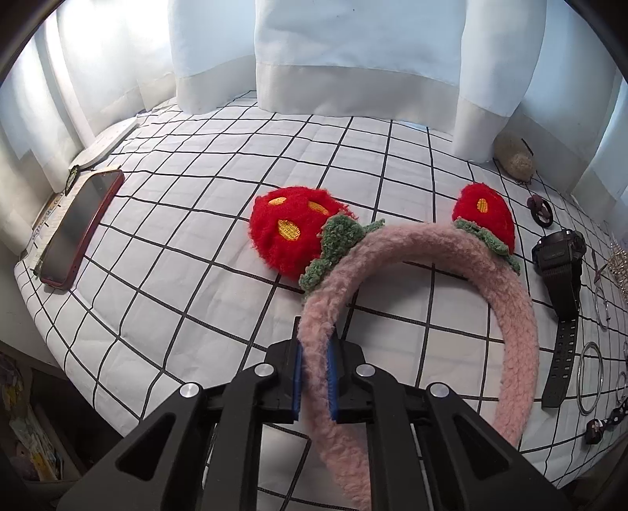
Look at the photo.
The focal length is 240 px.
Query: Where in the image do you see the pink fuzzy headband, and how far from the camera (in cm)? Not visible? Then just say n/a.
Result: (490, 298), 12.9 cm
